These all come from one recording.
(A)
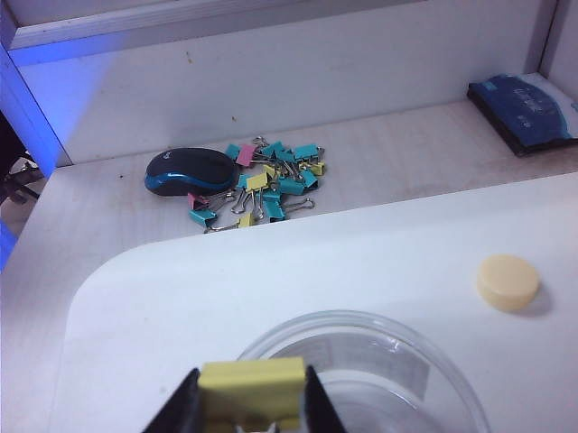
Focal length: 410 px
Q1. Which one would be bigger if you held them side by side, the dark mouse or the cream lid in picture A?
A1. the dark mouse

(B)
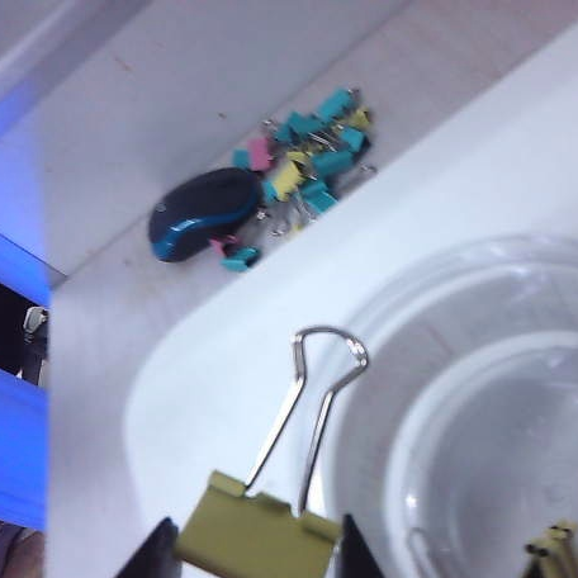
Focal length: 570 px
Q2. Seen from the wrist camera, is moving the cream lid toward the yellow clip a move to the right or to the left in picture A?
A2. left

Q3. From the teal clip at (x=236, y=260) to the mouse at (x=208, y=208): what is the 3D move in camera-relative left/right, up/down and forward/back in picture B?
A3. 2.3 cm to the left / 3.9 cm up / 1.7 cm forward

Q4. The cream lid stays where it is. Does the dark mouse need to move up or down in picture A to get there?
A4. down

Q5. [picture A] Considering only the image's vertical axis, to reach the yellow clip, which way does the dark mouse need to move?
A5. down

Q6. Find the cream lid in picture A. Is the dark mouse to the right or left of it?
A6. left

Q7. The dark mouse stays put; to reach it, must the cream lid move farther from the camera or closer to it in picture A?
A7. farther

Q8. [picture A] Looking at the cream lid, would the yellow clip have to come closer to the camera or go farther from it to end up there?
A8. farther

